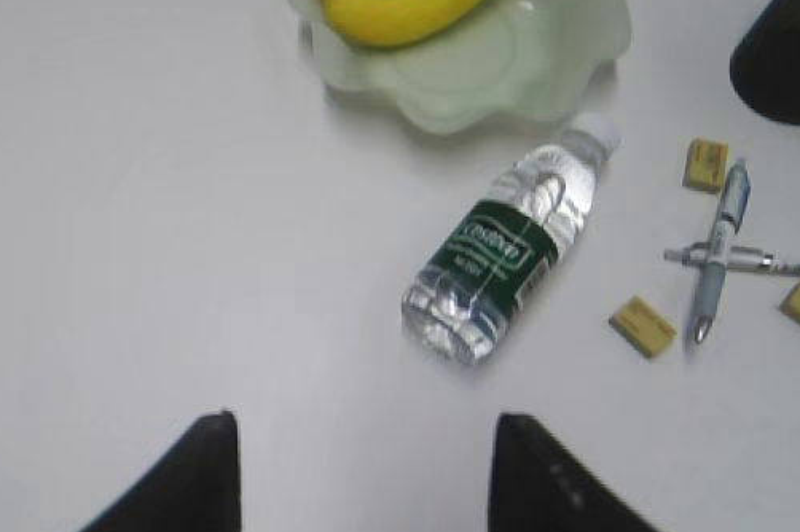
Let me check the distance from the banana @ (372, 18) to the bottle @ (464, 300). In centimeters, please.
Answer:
21.1 centimetres
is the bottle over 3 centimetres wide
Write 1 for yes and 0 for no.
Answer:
1
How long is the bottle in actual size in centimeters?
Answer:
17.5 centimetres
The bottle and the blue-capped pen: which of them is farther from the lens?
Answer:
The blue-capped pen
